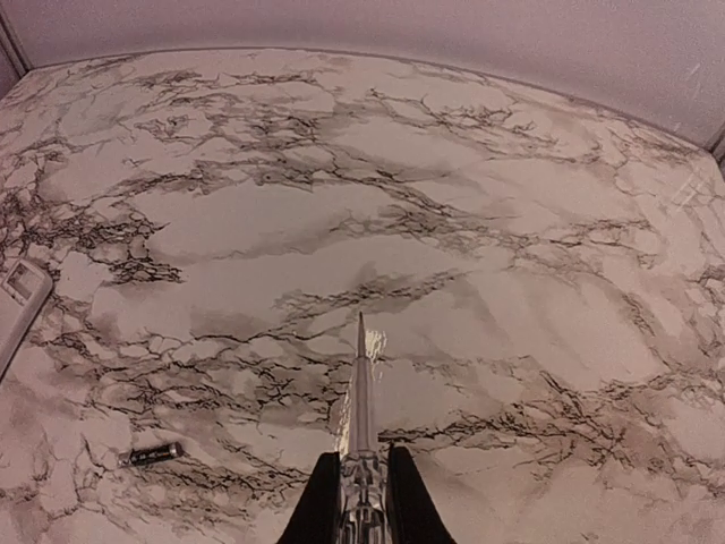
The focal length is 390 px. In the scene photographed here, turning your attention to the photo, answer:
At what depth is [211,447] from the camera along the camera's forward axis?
20.6cm

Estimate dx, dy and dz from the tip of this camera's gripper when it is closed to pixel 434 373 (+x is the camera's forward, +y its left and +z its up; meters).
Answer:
(0.136, -0.047, -0.013)

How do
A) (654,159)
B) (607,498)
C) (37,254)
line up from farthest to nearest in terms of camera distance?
1. (654,159)
2. (37,254)
3. (607,498)

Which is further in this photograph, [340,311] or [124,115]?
[124,115]

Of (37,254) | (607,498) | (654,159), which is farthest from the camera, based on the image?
(654,159)

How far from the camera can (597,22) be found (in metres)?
0.320

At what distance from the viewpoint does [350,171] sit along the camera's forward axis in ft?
1.029

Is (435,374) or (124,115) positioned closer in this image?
(435,374)

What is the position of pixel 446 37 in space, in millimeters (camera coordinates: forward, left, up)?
(398, -110, 273)

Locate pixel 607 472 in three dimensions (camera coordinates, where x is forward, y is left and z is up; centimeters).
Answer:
(19.1, -16.4, -13.1)

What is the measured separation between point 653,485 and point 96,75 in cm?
75.1

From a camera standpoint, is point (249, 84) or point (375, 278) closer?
point (375, 278)

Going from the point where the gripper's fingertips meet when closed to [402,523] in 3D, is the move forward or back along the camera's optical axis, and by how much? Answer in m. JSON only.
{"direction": "back", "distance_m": 0.032}

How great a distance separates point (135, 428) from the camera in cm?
20.8

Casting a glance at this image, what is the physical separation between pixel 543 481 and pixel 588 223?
21.1 cm

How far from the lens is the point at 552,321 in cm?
24.6

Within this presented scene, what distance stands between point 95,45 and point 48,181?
12.60 inches

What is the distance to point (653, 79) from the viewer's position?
34.9cm

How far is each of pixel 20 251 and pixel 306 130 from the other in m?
0.300

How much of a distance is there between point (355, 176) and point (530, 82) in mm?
276

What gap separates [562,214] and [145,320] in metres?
0.335

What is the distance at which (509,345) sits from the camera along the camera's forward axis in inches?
9.40

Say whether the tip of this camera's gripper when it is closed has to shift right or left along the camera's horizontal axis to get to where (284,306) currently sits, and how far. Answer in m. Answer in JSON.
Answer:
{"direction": "left", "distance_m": 0.047}

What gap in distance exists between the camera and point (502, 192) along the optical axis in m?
0.305

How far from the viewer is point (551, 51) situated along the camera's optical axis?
1.224 ft

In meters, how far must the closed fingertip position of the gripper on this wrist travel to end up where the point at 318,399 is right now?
0.133

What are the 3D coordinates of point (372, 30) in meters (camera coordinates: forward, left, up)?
(0.410, -0.022, 0.287)
